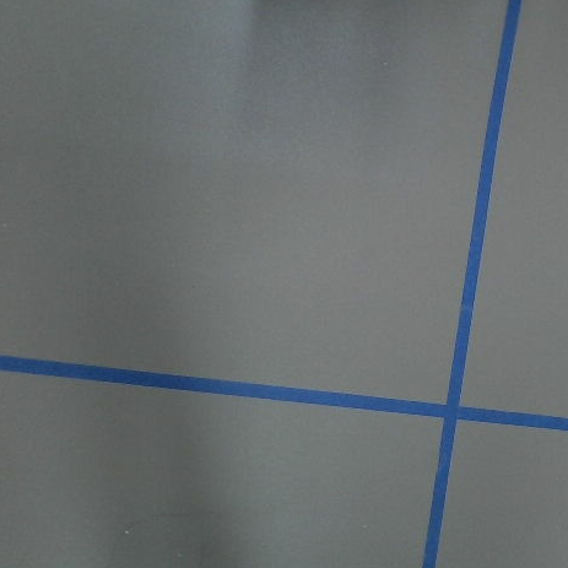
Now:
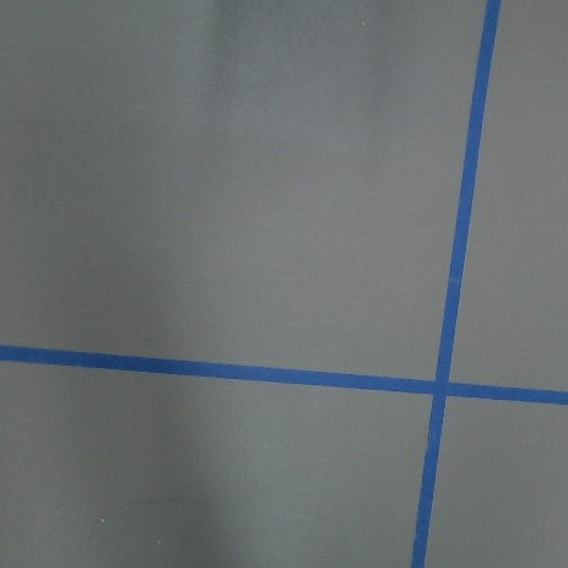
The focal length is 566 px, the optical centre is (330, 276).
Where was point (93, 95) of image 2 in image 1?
[131, 124]
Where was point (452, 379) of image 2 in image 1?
[462, 403]
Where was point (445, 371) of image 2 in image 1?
[456, 395]
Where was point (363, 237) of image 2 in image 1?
[381, 264]
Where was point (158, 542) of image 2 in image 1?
[175, 556]
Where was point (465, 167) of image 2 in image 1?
[478, 200]
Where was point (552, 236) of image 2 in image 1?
[560, 267]
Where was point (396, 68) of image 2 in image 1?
[416, 106]
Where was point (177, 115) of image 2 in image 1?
[208, 145]
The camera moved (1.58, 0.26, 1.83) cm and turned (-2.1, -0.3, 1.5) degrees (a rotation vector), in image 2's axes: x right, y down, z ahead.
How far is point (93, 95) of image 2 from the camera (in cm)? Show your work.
Match in image 1: (131, 124)
Lens distortion: small
Without the rotation = (131, 124) rotated by (2.1, 0.3, -1.5) degrees = (128, 107)
Shift in x = 128 − 93 = 35 px
Pixels from centre = 128 − 330 = -202 px
Depth = (focal length × move right − pixels from centre × move ahead) ÷ shift = (566 × 1.58 − (-202) × 1.83) ÷ 35 = (894.28 − (-369.66)) ÷ 35 = 1263.94 ÷ 35 = 36.1 cm
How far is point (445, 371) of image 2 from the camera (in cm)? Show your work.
Match in image 1: (456, 395)
Lens distortion: small
Without the rotation = (456, 395) rotated by (2.1, 0.3, -1.5) degrees = (461, 370)
Shift in x = 461 − 445 = 16 px
Pixels from centre = 461 − 330 = 131 px
Depth = (focal length × move right − pixels from centre × move ahead) ÷ shift = (566 × 1.58 − 131 × 1.83) ÷ 16 = (894.28 − 239.73) ÷ 16 = 654.55 ÷ 16 = 40.9 cm
